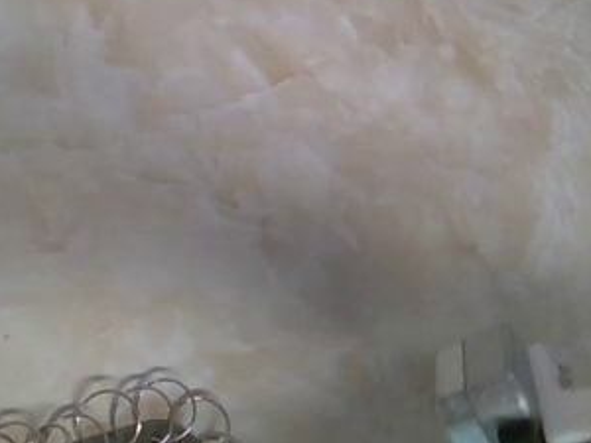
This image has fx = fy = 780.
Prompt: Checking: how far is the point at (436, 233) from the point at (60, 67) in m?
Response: 0.215 m

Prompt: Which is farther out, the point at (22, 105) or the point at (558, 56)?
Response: the point at (558, 56)

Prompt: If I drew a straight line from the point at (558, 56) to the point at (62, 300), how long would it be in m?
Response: 0.419 m

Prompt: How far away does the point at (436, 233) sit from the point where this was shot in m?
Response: 0.424 m

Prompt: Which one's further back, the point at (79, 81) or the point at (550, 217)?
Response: the point at (550, 217)

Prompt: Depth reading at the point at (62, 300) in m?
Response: 0.286 m

